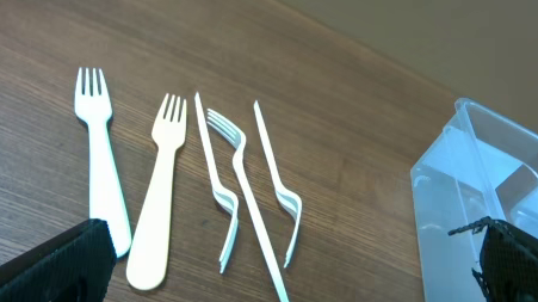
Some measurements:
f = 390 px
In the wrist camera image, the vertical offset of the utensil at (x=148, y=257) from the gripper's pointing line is 11.5 cm down.
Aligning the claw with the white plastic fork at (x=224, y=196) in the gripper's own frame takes 5.5 cm left and 11.8 cm down.
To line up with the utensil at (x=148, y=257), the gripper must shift left.
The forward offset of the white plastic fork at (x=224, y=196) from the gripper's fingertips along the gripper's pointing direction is 15.7 cm.
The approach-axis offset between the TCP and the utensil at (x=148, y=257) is 9.7 cm.
